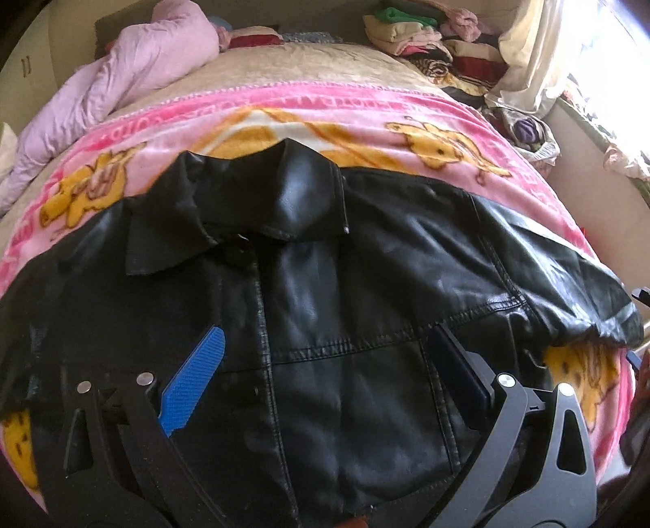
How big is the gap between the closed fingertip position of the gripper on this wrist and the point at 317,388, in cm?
4.6

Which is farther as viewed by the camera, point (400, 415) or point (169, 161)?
point (169, 161)

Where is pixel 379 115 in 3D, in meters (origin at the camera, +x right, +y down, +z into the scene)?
(0.098, -0.255, 0.387)

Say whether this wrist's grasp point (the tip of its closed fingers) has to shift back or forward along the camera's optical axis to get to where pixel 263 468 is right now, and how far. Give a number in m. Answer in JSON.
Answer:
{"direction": "back", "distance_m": 0.027}

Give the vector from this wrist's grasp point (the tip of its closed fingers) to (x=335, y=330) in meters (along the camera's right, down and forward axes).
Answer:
(0.008, 0.013, 0.032)

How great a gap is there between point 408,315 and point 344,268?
0.059 metres

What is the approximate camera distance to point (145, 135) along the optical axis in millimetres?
308

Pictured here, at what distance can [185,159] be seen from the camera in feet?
0.710

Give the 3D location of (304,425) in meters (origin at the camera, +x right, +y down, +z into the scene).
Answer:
(-0.012, 0.099, 0.125)

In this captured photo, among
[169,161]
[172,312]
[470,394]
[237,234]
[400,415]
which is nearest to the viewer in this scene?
[470,394]

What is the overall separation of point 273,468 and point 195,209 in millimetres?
199

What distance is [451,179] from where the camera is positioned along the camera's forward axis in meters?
0.282

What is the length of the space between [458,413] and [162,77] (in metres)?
1.008

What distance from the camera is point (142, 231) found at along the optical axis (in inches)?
6.73

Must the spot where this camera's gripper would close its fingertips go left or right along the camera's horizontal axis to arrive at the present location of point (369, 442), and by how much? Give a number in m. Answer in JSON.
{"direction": "right", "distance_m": 0.028}

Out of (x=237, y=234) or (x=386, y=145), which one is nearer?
(x=237, y=234)

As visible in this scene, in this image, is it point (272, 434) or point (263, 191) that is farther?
point (263, 191)

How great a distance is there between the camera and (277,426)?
12.2cm

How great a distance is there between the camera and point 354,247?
0.197 meters

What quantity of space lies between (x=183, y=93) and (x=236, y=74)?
19.0cm

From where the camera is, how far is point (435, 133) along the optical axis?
0.377 meters

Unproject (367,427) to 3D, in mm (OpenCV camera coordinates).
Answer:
(26, 103, 126)

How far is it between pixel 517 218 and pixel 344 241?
0.203 meters

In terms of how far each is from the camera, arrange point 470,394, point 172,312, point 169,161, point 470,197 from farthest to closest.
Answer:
1. point 169,161
2. point 470,197
3. point 172,312
4. point 470,394

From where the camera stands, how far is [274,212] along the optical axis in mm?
189

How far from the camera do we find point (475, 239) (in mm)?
198

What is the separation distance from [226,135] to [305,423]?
345mm
